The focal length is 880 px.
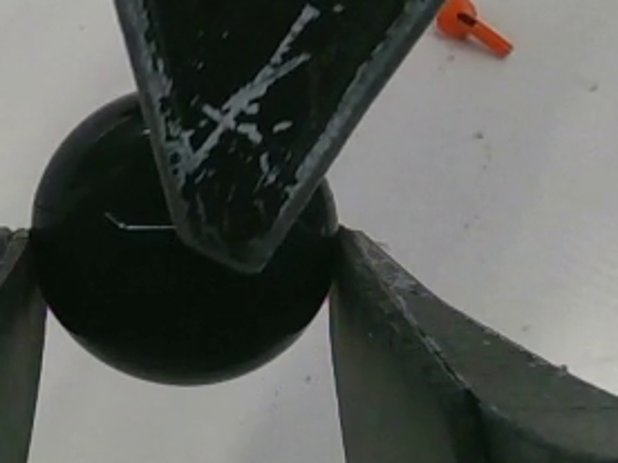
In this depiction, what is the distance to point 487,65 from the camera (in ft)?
1.11

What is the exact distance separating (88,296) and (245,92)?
4.7cm

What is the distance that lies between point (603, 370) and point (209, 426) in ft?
0.42

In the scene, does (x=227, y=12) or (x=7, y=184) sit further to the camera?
(x=7, y=184)

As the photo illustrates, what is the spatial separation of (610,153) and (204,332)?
217 mm

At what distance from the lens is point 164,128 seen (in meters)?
0.11

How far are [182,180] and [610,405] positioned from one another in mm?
55

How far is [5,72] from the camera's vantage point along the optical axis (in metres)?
0.39

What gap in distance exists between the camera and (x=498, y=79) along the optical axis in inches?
13.15

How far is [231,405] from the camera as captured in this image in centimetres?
30.6

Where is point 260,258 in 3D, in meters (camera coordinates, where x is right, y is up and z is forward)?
(-0.007, -0.003, 0.118)

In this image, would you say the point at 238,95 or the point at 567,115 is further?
the point at 567,115

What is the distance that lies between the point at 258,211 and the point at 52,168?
1.62 inches

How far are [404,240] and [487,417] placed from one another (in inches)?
9.45

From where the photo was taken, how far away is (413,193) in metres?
0.32

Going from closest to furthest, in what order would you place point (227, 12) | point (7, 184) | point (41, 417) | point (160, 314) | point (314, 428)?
point (227, 12) → point (160, 314) → point (314, 428) → point (41, 417) → point (7, 184)

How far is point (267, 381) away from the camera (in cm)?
30.7

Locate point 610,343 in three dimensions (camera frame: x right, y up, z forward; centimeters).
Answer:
(9.2, -3.4, 29.0)

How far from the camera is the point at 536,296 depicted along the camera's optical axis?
300 millimetres

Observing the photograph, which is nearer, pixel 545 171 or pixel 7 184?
pixel 545 171

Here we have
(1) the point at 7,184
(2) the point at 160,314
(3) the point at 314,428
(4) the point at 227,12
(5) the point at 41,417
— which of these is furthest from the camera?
(1) the point at 7,184

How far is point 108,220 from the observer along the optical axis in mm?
131

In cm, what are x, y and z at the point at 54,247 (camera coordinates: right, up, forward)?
(-3.9, -0.3, 13.3)
